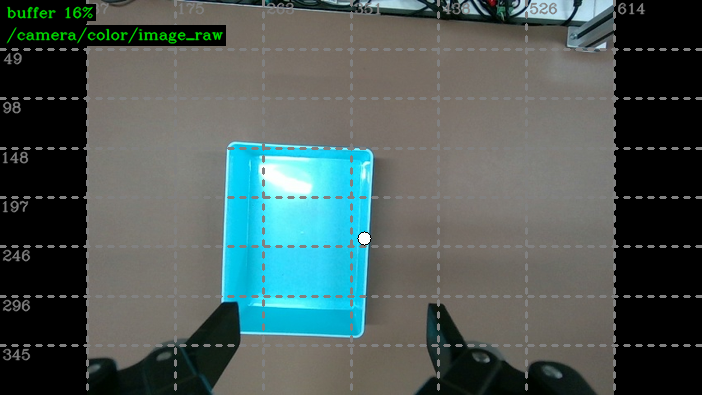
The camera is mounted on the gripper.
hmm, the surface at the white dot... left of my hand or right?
Right

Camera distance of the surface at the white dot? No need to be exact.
58 centimeters

